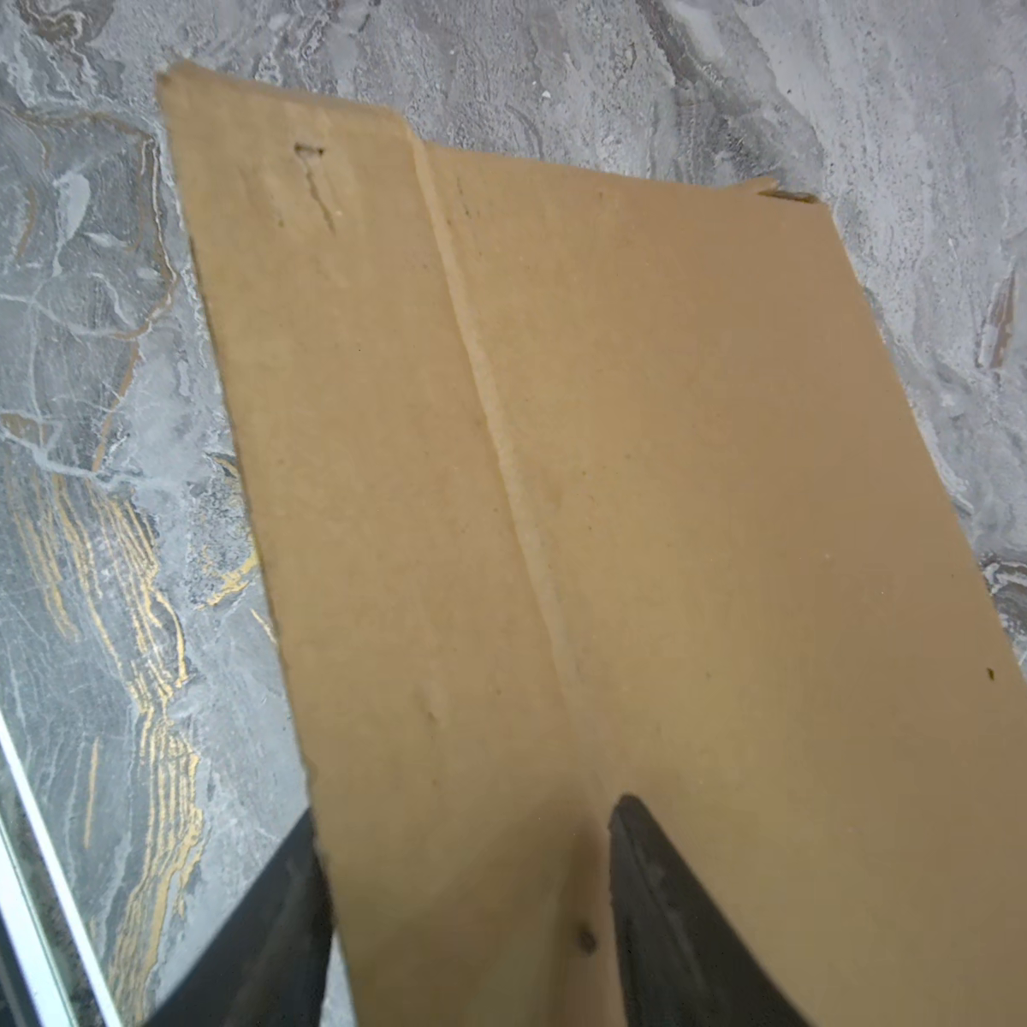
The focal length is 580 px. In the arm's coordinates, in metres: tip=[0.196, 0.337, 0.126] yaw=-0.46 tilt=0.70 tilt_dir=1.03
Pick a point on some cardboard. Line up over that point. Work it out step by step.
Cardboard: pixel (618, 565)
Spot straight below the gripper: (465, 831)
Error right in the picture ≈ 0.031 m
Error up in the picture ≈ 0.042 m
Picture right, in the arm's axes = (cos(yaw), sin(yaw)) = (cos(-0.46), sin(-0.46)) = (0.896, -0.444)
Picture up, in the arm's axes = (-sin(yaw), cos(yaw)) = (0.444, 0.896)
Move = error right × picture right + error up × picture up = 0.031 × (0.896, -0.444) + 0.042 × (0.444, 0.896) = (0.046, 0.024) m
Target = tip + move = (0.196, 0.337) + (0.046, 0.024) = (0.242, 0.361) m
Length of the move = √(0.046² + 0.024²) = 0.052 m
Lined up before moving (within 0.02 m)? 0.052 ≥ 0.02, so no
